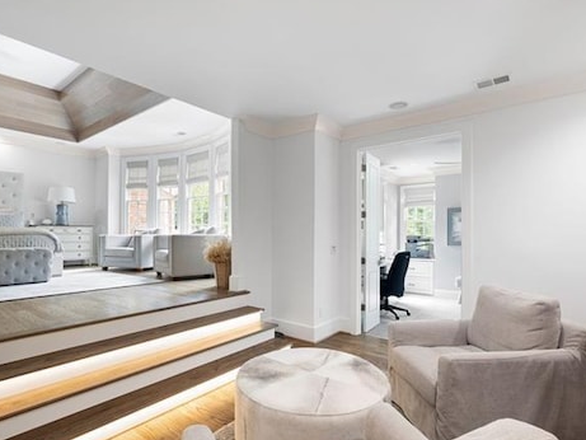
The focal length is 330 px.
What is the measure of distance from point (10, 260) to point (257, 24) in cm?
415

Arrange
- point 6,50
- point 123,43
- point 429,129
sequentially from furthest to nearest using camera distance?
1. point 6,50
2. point 429,129
3. point 123,43

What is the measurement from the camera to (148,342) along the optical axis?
8.18 ft

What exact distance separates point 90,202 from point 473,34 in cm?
760

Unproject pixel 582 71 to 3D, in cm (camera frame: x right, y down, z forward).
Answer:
(234, -119, 284)

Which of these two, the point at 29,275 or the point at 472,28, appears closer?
the point at 472,28

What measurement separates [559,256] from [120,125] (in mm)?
5996

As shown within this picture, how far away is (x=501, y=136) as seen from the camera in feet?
10.5

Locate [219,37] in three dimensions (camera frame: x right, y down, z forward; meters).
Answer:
(-0.51, -1.25, 2.29)

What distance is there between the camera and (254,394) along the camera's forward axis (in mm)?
1592

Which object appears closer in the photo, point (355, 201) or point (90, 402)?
point (90, 402)

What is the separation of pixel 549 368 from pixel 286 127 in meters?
3.21

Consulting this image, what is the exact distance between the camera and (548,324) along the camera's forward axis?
1.91 meters

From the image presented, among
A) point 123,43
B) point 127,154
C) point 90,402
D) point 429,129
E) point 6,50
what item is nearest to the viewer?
point 90,402

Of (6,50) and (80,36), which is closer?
(80,36)

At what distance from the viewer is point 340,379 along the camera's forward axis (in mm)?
1753

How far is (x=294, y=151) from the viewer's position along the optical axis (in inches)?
155

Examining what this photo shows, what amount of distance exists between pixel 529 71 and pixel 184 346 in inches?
144

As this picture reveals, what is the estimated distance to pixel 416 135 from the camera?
368 cm

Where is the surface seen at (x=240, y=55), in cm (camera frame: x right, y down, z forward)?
(-40, -124, 252)

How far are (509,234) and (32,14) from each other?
401cm

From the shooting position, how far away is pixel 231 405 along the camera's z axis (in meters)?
2.33

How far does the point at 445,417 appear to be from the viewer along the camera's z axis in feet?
5.62
